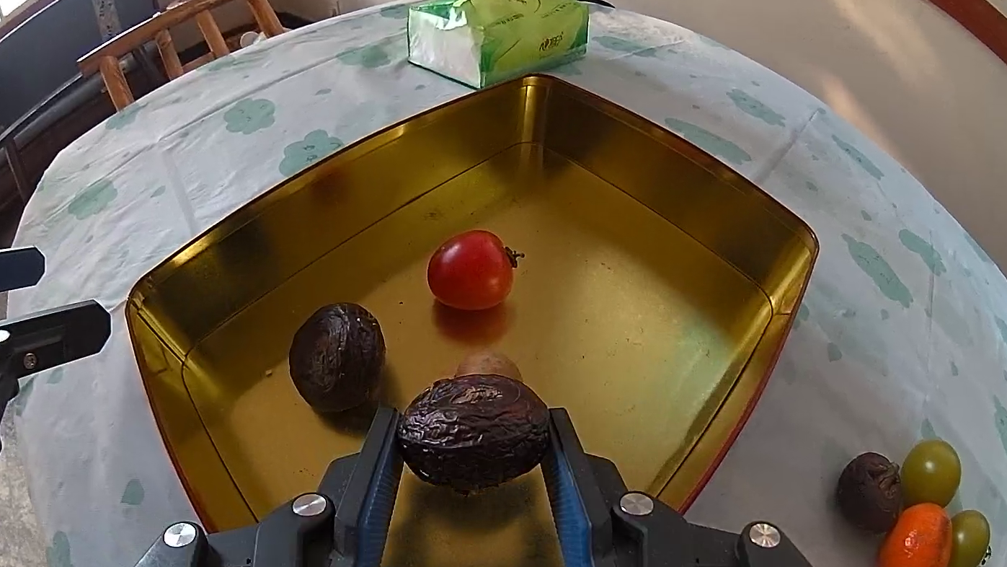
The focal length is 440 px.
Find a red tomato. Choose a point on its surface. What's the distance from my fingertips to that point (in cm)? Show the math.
Where the fingertips would meet: pixel (473, 429), depth ≈ 12.9 cm
Red tomato: pixel (471, 268), depth ≈ 16.8 cm
Forward = object depth - fingertip depth = 16.8 - 12.9 = 3.9 cm
Right of the fingertips ≈ 0.0 cm
Down from the fingertips ≈ -5.1 cm
Distance = √(forward² + right² + down²) = √(3.9² + 0.0² + (-5.1)²) = 6.4 cm
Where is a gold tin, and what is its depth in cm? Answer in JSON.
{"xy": [618, 177], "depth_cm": 22.6}
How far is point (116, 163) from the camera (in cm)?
27.7
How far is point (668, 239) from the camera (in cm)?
21.1
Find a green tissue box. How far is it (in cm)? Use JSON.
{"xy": [499, 32], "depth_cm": 27.7}
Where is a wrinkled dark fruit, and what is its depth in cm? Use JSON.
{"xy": [473, 438], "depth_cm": 10.1}
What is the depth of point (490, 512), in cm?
13.8
